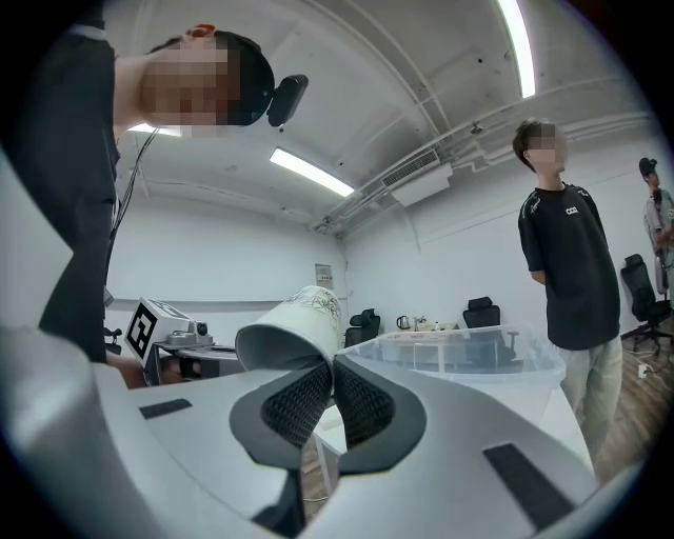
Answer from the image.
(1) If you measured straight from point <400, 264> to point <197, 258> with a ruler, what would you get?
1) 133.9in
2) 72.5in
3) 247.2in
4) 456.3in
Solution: 1) 133.9in
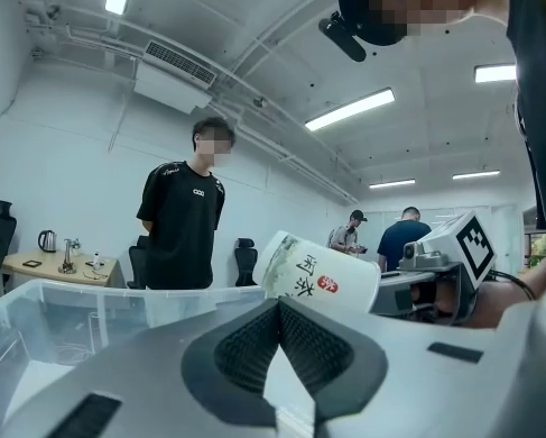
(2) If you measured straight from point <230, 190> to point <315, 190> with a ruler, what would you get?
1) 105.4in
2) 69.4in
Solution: 1) 105.4in
